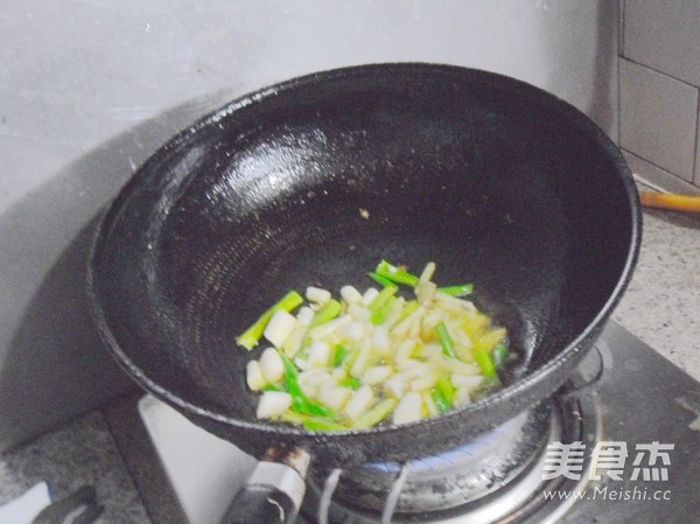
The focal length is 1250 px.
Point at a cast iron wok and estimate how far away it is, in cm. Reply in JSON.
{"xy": [359, 214], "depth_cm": 80.9}
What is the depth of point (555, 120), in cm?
73.8
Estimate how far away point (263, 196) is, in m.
0.79
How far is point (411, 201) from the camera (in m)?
0.81
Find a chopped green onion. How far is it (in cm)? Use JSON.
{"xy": [300, 395], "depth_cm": 73.4}
